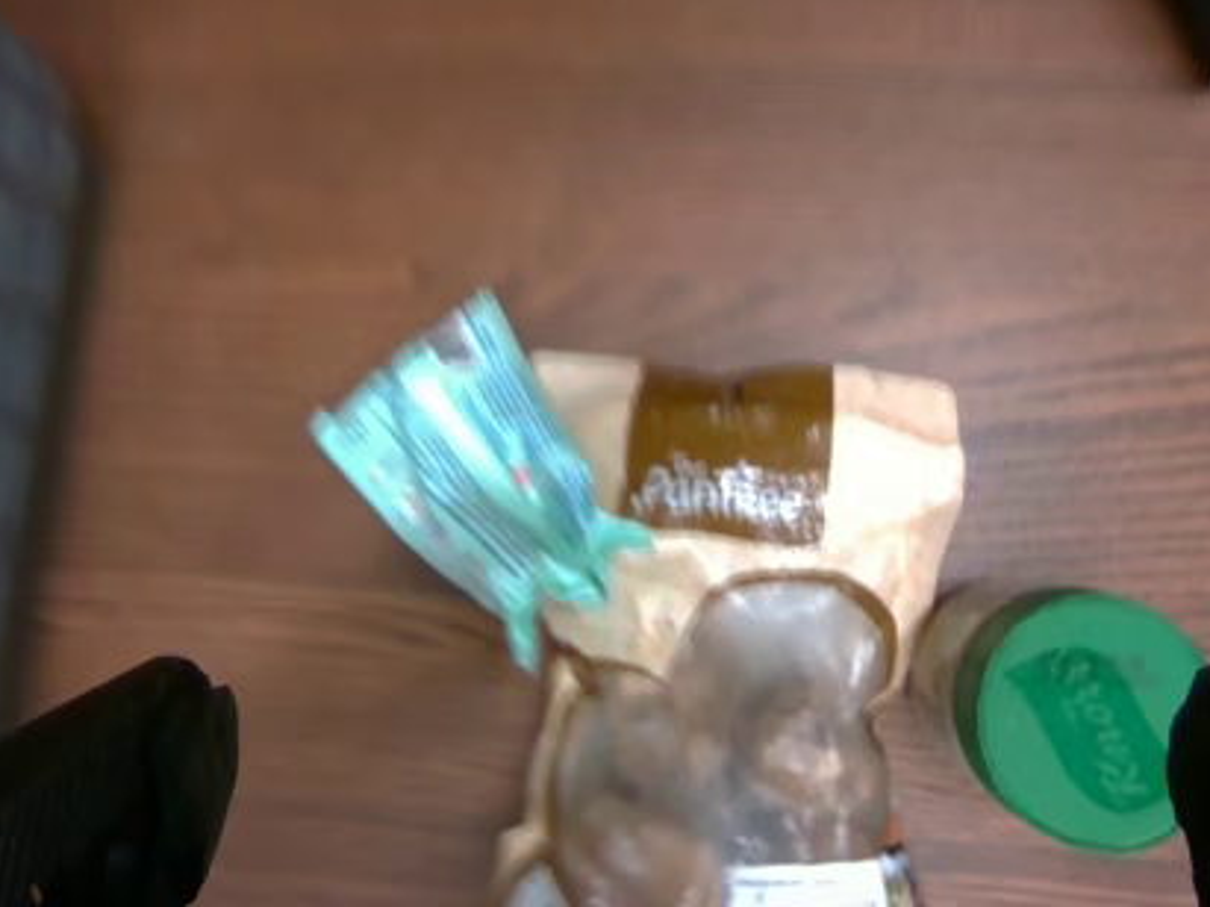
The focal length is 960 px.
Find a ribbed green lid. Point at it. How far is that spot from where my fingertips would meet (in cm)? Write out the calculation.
Where the fingertips would meet: pixel (667, 717), depth: about 9.5 cm
Ribbed green lid: pixel (1076, 672), depth: about 25.1 cm
Ahead = object depth - fingertip depth = 25.1 - 9.5 = 15.6 cm
Right of the fingertips: about 10.6 cm
Down from the fingertips: about 4.4 cm
Total distance = sqrt(ahead^2 + right^2 + down^2) = sqrt(15.6^2 + 10.6^2 + 4.4^2) = 19.4 cm
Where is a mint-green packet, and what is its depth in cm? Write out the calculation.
Pixel: (448, 440)
Opposite edges: (416, 549), (567, 431)
Apparent span = sqrt((567 - 416)^2 + (549 - 431)^2) = 192 px
Real span: about 6.1 cm
Depth = focal length * real span / apparent span = 960 * 6.1 / 192 = 30.5 cm
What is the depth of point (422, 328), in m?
0.36
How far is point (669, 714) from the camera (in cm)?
30.1
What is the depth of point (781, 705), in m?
0.30
